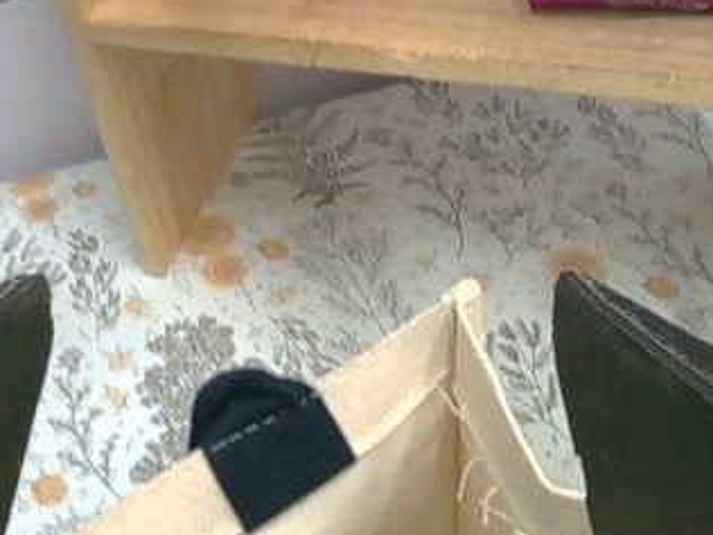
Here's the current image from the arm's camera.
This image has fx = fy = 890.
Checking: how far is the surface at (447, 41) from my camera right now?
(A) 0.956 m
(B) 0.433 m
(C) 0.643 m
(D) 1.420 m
B
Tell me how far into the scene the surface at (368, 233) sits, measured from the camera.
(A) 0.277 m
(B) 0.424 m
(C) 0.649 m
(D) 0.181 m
C
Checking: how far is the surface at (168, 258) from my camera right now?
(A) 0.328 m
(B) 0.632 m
B
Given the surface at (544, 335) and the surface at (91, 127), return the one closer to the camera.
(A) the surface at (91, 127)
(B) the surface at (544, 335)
B
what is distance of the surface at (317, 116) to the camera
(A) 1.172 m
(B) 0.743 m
B
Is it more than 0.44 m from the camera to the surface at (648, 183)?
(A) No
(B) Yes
B
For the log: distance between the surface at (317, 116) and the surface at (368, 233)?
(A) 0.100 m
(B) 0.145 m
B
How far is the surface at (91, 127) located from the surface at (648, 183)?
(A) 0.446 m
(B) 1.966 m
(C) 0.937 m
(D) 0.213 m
A
